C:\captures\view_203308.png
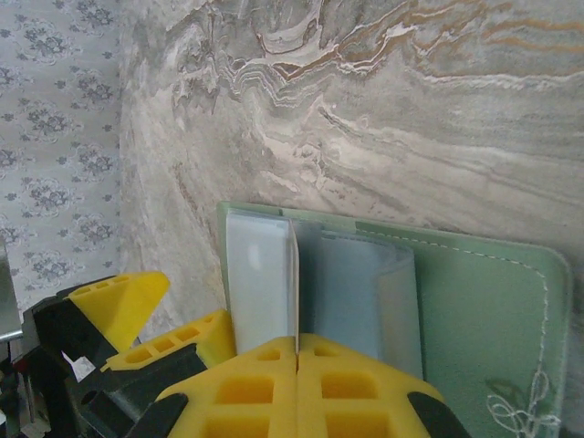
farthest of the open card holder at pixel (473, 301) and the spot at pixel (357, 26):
spot at pixel (357, 26)
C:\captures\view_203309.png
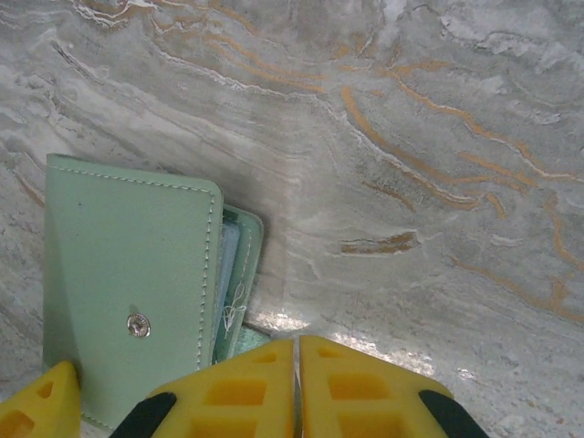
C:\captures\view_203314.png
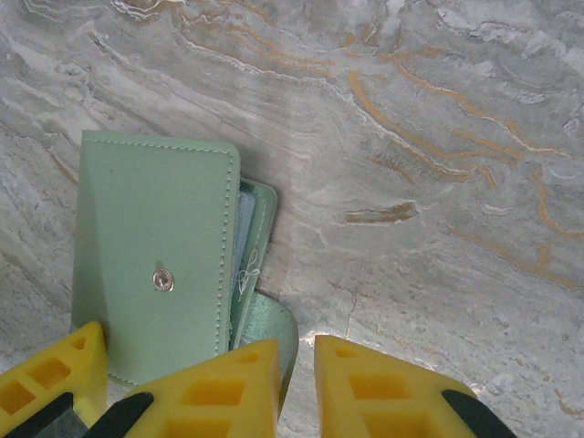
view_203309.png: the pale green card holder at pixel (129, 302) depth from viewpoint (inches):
4.6
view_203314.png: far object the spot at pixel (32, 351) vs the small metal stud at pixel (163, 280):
spot at pixel (32, 351)
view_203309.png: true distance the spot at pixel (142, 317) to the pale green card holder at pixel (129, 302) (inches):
0.3
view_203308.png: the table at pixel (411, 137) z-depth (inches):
3.9
